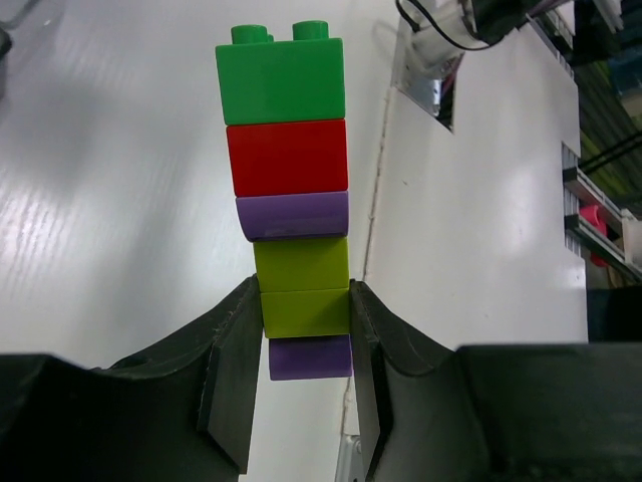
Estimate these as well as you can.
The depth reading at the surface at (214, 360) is 8 centimeters.
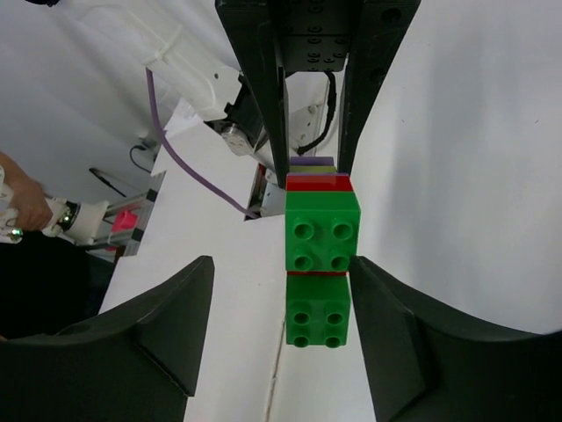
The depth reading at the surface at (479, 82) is 40 centimeters.
